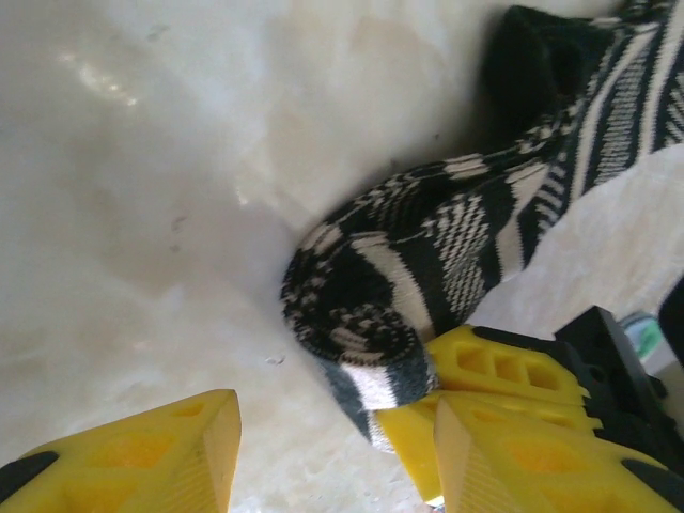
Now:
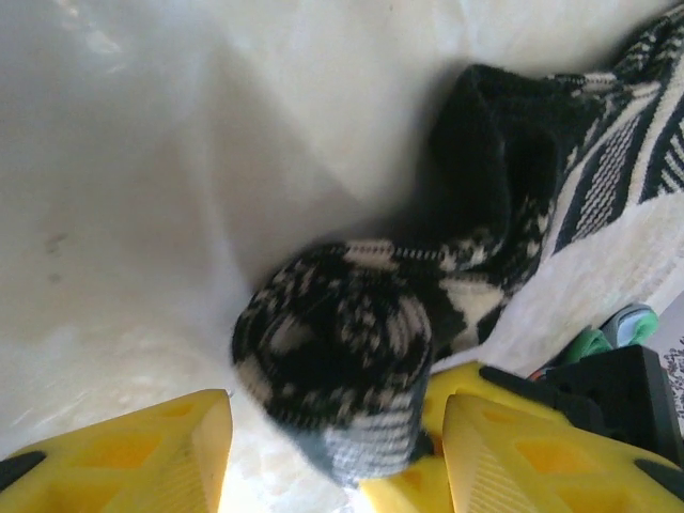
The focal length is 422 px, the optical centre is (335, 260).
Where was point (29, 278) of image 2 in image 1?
[162, 246]
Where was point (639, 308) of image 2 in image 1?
[644, 316]
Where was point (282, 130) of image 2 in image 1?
[319, 147]
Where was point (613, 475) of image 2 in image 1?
on the gripper
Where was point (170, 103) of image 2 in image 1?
[252, 130]
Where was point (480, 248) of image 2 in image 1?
moved
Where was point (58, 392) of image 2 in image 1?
[168, 338]
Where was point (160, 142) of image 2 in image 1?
[245, 155]
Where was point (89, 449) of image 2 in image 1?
on the gripper
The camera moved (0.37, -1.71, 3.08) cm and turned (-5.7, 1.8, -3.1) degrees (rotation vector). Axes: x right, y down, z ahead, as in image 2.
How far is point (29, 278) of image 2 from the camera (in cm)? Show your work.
Same point in image 1: (162, 246)
Lens distortion: small
Without the rotation = (162, 246) rotated by (5.7, -1.8, 3.1) degrees = (147, 193)
Disparity in x = 147 − 29 = 118 px
Pixels from centre = 147 − 335 = -188 px
Depth = (focal length × move right − pixels from centre × move ahead) ÷ disparity = (422 × 0.37 − (-188) × 3.08) ÷ 118 = (156.14 − (-579.04)) ÷ 118 = 735.18 ÷ 118 = 6.2 cm
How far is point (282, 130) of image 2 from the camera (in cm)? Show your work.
Same point in image 1: (319, 147)
Lens distortion: small
Without the rotation = (319, 147) rotated by (5.7, -1.8, 3.1) degrees = (312, 99)
Disparity in y = 99 − 130 = -31 px
Pixels from centre = 99 − 260 = -161 px
Depth = (focal length × move down − pixels from centre × move ahead) ÷ disparity = (422 × (-1.71) − (-161) × 3.08) ÷ (-31) = (-721.62 − (-495.88)) ÷ (-31) = -225.74 ÷ (-31) = 7.3 cm
